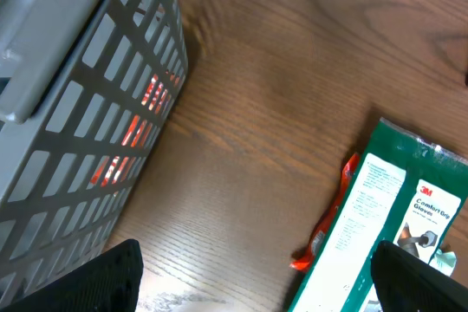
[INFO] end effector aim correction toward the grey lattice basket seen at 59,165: 10.6 cm to the left; 0.1 cm up
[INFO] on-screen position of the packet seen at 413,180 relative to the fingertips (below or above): above
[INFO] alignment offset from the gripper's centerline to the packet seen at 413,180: 18.7 cm to the right; 9.9 cm down
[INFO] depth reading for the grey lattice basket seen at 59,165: 15.2 cm
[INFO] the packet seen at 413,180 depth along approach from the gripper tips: 21.3 cm
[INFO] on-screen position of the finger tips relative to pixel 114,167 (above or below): below
